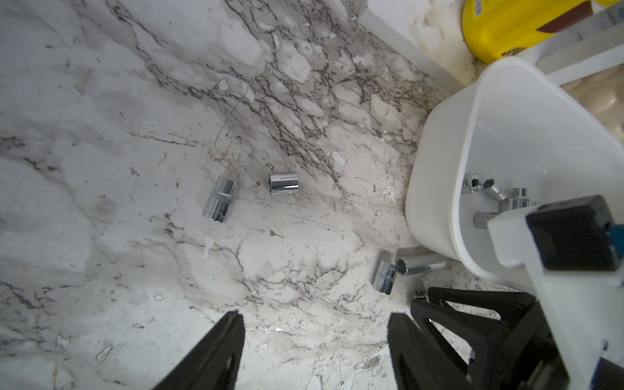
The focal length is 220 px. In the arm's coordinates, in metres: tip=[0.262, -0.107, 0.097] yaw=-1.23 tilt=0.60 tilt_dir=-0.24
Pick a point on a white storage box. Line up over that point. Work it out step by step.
White storage box: at (489, 135)
Spot straight below the gripper: (276, 267)
Gap right in the image ~ 0.238 m
Gap up in the image ~ 0.119 m
Image right, in the arm's axes = (cos(yaw), sin(yaw)) = (cos(-1.23), sin(-1.23)) = (0.334, -0.942)
Image up, in the arm's axes = (-sin(yaw), cos(yaw)) = (0.942, 0.334)
Move = gap right * image right + gap up * image up = 0.238 * (0.334, -0.942) + 0.119 * (0.942, 0.334) = (0.192, -0.184) m
New position = tip + move = (0.262, -0.107) + (0.192, -0.184) = (0.454, -0.291) m
Distance to move = sqrt(0.192**2 + (-0.184)**2) = 0.266 m
Already lined up (within 0.02 m)? 0.266 >= 0.02, so no
